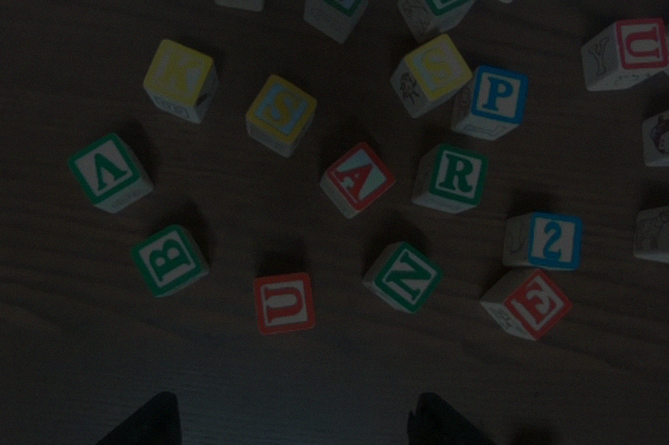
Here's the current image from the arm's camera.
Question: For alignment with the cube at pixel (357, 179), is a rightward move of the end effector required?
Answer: yes

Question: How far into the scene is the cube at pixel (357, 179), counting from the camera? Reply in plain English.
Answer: Estimated at 25.3 centimetres.

